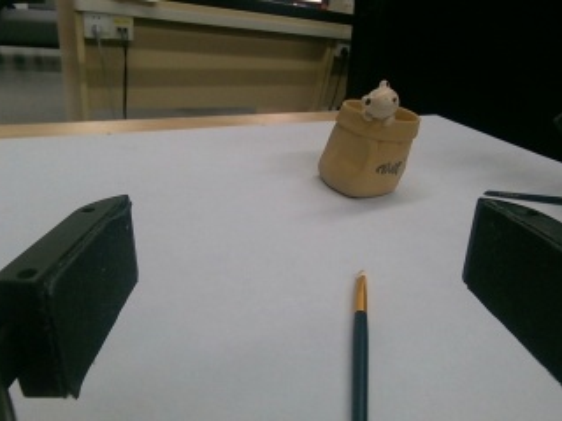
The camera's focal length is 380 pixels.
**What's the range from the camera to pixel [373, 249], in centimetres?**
approx. 29.6 centimetres

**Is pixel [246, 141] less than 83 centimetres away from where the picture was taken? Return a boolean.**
true

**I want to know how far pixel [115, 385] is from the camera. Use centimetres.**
approx. 16.3 centimetres

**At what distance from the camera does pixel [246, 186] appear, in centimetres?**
approx. 35.0 centimetres

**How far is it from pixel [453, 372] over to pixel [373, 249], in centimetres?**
approx. 10.8 centimetres

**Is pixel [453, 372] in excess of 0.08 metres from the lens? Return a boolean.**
true

